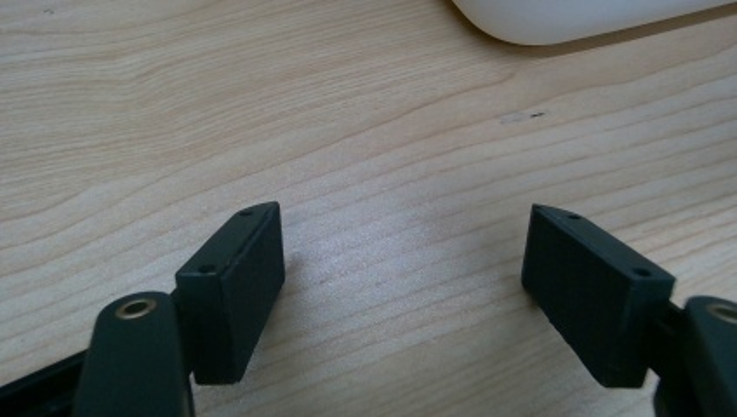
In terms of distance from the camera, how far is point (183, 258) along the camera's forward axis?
107 millimetres

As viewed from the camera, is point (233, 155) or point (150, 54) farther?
point (150, 54)

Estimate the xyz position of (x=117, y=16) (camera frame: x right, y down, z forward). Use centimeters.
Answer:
(-10.8, -8.3, 16.1)

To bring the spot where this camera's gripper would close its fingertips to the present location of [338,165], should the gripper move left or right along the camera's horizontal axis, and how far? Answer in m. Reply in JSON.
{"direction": "left", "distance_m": 0.020}

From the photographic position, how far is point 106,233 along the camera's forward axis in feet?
0.36

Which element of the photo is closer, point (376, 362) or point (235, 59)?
point (376, 362)

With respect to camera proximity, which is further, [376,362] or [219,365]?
[376,362]

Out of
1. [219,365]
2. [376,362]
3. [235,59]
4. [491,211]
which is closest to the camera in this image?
[219,365]

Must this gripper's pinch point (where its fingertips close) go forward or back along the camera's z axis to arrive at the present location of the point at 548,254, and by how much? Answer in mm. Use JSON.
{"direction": "back", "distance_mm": 32}

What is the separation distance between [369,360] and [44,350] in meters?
0.08

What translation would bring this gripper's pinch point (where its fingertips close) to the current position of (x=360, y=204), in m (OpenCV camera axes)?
(-0.012, -0.009, 0.003)

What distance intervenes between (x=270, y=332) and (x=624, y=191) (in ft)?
0.38

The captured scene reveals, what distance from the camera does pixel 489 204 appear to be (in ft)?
0.39

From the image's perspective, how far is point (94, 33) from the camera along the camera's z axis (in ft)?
0.51

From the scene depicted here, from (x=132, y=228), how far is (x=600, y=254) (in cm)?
12.1

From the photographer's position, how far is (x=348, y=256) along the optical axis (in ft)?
0.36

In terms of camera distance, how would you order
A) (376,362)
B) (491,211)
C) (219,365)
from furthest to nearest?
(491,211)
(376,362)
(219,365)

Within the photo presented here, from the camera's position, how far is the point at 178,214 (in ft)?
0.38

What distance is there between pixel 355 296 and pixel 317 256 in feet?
0.05

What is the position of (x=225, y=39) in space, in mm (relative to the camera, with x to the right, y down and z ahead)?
(-59, -70, 155)

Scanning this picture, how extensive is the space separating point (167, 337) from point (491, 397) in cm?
7.4

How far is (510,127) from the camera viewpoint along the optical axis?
0.13 meters

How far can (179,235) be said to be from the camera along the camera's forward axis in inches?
4.36

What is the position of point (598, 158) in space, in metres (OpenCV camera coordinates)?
(0.078, -0.017, 0.127)

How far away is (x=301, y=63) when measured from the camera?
14.8 centimetres

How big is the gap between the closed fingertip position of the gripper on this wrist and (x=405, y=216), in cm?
0.6

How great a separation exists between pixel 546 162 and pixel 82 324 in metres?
0.14
